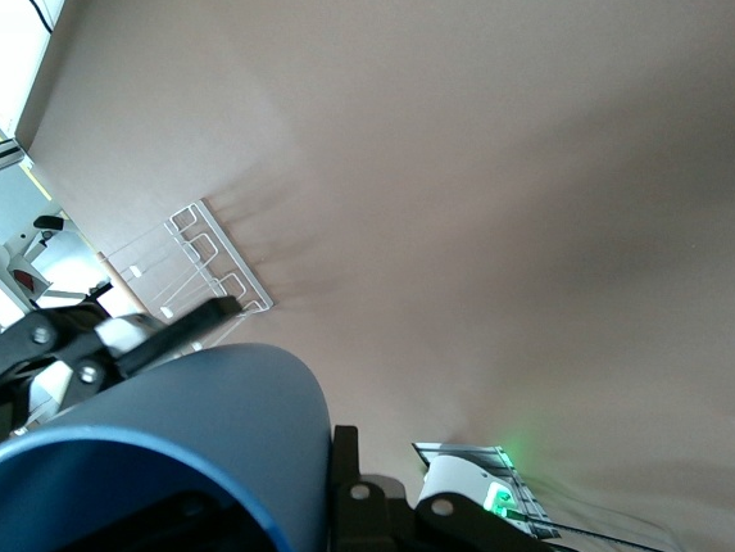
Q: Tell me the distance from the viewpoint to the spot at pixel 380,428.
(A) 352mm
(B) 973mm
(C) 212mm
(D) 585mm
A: (B)
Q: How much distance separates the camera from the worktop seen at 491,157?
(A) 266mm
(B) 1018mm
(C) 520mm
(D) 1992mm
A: (C)
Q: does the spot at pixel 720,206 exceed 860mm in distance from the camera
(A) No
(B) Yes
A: (A)
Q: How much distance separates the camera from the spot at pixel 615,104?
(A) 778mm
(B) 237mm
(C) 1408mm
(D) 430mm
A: (D)
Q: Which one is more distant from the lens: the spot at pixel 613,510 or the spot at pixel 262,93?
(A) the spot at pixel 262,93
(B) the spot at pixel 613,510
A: (B)
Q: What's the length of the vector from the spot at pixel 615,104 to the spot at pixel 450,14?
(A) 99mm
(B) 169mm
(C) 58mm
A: (B)
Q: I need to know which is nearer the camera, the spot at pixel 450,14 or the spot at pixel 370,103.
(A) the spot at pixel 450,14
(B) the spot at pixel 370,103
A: (A)
